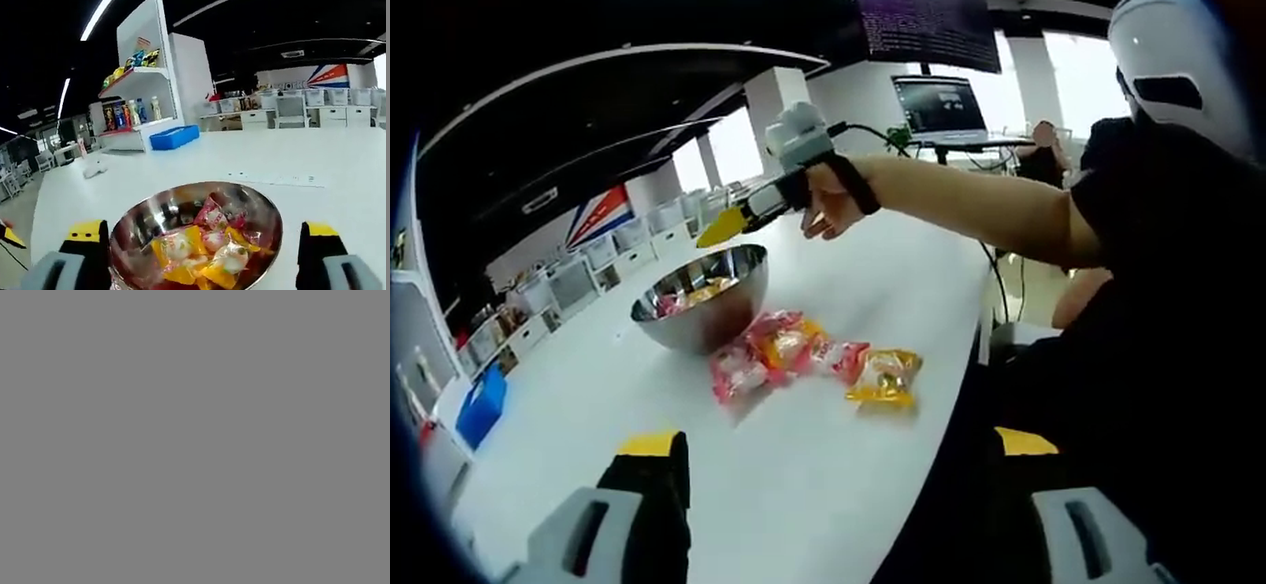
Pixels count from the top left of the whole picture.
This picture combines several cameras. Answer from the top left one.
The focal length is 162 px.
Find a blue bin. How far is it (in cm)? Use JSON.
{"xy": [176, 137], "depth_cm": 90.0}
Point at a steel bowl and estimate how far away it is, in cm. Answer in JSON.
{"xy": [131, 226], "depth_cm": 19.0}
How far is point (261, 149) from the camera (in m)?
0.606
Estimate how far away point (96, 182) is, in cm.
59.4
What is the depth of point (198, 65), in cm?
314.0
